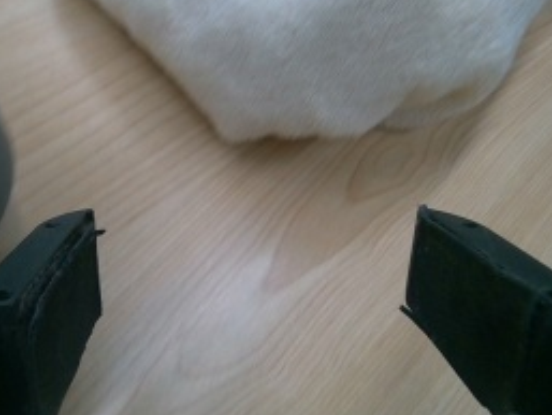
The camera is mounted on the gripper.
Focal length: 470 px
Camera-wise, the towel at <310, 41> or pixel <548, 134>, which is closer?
It looks like the towel at <310, 41> is nearer.

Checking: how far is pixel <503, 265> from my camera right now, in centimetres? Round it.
That's 8 cm.

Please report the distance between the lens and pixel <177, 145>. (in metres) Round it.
It's about 0.20 m away.

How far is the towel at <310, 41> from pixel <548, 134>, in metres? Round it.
They're about 0.14 m apart.

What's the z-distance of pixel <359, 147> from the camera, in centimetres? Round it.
I'd estimate 22 cm.

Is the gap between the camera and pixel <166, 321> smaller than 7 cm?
no

